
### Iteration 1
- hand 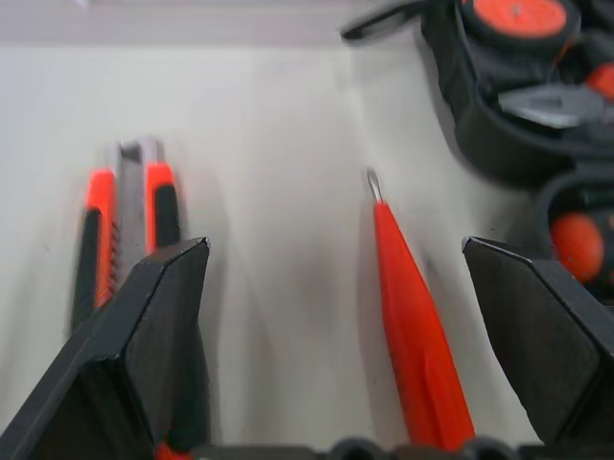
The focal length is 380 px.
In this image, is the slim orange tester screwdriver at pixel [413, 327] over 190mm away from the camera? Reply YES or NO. NO
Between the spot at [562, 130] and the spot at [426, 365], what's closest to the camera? the spot at [426, 365]
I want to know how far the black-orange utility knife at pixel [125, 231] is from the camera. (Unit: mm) 128mm

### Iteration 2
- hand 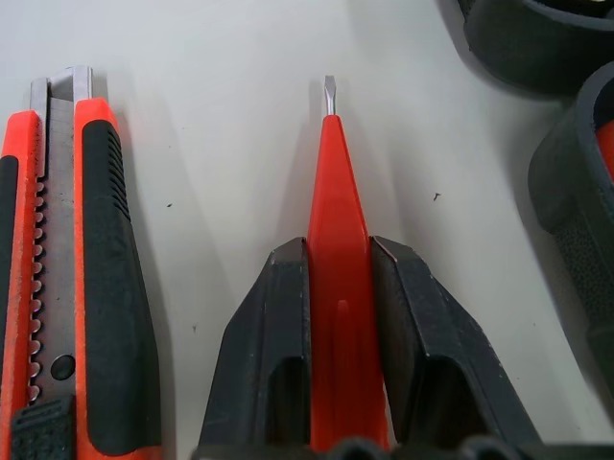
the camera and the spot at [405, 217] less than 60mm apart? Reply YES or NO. NO
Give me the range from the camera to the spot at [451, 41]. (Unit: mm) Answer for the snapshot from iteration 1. 163mm
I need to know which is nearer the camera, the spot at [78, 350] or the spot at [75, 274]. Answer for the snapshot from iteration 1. the spot at [78, 350]

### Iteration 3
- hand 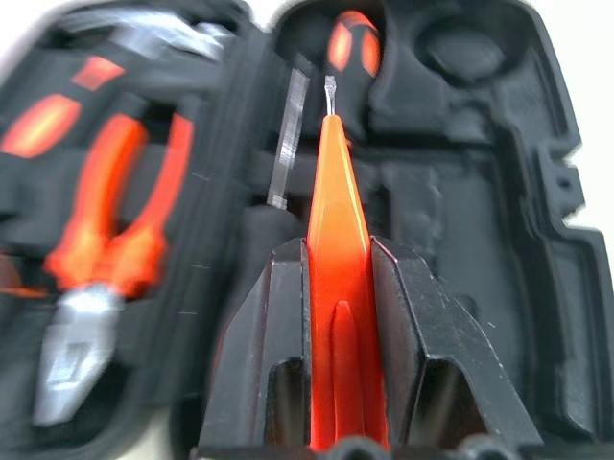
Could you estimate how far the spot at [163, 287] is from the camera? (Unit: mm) 137mm
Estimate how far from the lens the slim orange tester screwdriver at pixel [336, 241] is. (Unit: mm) 90mm
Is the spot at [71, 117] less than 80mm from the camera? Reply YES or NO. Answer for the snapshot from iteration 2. NO
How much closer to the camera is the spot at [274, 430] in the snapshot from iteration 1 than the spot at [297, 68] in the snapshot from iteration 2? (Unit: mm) 24mm
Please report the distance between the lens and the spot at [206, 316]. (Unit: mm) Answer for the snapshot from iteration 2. 93mm
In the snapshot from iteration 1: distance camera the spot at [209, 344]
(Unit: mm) 114mm
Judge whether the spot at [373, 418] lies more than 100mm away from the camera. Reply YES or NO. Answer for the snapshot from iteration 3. NO
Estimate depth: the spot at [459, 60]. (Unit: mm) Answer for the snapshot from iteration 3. 188mm
